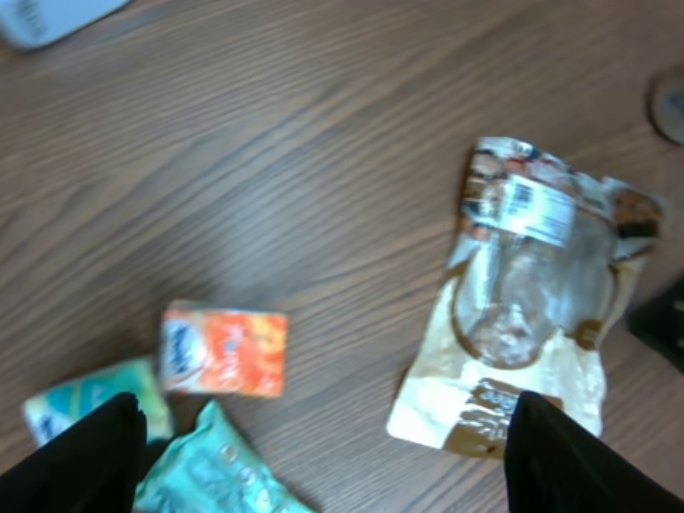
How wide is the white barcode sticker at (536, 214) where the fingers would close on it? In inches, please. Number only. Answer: 2.0
